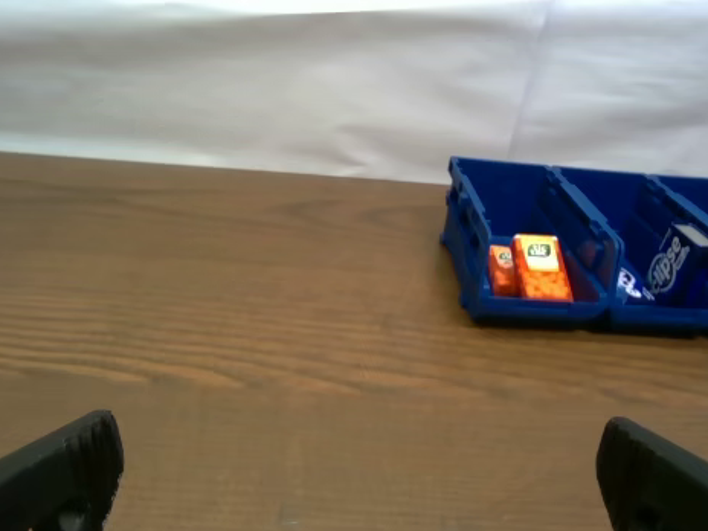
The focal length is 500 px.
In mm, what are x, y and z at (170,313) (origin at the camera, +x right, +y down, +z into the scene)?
(-137, 36, 367)

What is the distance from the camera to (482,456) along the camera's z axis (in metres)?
0.29

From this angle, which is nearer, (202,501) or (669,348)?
(202,501)

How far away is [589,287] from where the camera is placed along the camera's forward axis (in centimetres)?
37.8

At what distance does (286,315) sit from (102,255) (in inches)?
6.89

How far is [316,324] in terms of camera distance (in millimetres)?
373

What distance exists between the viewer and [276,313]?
379 millimetres

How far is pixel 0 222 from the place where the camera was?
0.45 meters

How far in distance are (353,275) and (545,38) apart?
335mm

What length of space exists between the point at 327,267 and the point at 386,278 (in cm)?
5.3

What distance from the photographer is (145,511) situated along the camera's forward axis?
0.24 m

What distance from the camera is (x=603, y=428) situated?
314 mm

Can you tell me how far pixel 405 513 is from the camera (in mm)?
255

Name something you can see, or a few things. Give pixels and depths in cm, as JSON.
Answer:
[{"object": "blue-and-white wrapper", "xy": [666, 263], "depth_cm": 41.2}]

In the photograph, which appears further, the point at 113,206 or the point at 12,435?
the point at 113,206

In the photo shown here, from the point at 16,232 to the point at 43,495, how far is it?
17.47 inches

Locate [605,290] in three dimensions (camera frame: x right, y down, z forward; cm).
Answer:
(18.6, 1.9, 36.8)

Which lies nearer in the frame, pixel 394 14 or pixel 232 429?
pixel 232 429
